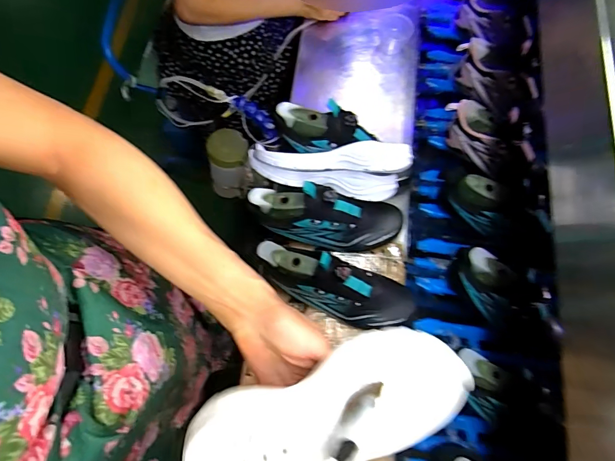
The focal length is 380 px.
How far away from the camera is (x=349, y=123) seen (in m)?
0.580

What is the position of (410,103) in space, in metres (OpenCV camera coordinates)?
(0.189, -0.233, 0.707)

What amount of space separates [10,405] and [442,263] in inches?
23.23

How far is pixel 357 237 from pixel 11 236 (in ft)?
1.496

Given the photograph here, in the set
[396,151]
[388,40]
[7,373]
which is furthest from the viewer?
[388,40]

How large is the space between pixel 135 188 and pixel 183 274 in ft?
0.283

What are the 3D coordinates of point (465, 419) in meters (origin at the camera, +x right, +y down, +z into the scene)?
(0.240, 0.287, 0.584)

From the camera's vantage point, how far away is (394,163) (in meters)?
0.528

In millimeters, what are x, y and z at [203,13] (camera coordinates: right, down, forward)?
(-182, -380, 675)

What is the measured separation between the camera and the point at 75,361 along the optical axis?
1.046 feet

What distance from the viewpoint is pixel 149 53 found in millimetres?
994

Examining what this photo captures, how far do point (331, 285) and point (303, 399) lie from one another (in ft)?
0.739

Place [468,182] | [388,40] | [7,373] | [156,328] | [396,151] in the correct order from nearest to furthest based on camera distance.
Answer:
[7,373], [156,328], [396,151], [468,182], [388,40]

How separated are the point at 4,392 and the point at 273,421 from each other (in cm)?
19.5

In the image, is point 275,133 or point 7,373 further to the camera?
point 275,133

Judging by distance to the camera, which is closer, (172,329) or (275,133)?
(172,329)

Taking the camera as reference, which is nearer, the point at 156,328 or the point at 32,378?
the point at 32,378

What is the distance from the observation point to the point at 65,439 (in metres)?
0.286

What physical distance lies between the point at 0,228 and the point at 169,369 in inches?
8.89

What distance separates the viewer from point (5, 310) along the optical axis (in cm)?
19.3

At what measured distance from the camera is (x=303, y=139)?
2.043 feet

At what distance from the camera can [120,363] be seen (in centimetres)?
33.2

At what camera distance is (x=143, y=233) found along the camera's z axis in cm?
34.1
